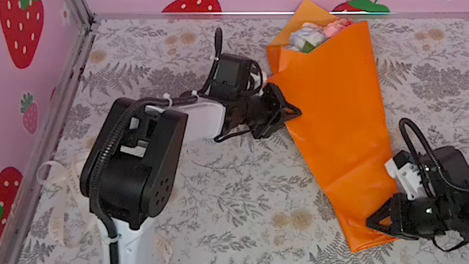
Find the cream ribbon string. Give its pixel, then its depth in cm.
(64, 228), 86.3 cm
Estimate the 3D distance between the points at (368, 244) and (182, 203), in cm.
35.4
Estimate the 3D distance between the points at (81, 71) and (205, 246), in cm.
52.9
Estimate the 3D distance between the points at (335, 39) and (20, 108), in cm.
67.9
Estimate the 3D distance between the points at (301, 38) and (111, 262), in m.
0.641
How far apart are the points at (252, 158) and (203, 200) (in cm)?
12.5
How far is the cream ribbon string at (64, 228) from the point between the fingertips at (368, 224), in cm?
54.3
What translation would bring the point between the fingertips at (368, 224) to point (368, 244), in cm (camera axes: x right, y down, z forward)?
-0.2, 3.2, -1.4
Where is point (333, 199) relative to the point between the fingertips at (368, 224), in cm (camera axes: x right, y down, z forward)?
-6.1, -3.8, 2.6
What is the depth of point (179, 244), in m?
0.878
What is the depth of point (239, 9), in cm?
126.7
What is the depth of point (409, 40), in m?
1.194
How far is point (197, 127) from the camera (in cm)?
70.2
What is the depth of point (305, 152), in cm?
97.7
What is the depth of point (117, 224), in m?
0.572
